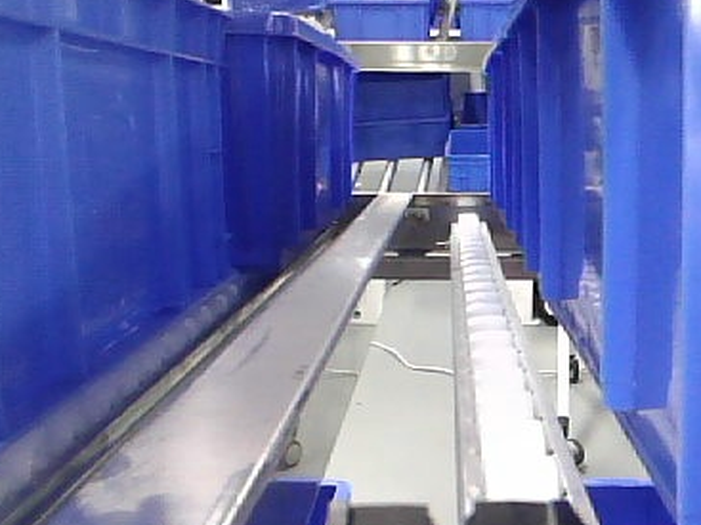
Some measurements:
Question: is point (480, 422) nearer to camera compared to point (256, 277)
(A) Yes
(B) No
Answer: (A)

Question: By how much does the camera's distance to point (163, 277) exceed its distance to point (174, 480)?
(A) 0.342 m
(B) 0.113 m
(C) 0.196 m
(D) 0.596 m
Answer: (C)

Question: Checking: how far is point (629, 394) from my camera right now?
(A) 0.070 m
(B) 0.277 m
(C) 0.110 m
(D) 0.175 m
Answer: (B)

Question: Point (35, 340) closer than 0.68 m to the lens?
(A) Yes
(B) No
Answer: (A)

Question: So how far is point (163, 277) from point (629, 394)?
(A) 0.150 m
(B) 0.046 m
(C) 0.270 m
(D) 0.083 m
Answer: (C)

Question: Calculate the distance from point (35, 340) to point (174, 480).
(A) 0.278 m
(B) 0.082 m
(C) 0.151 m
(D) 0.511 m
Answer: (B)

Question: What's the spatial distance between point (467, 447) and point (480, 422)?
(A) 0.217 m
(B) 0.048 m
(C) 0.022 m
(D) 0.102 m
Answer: (C)

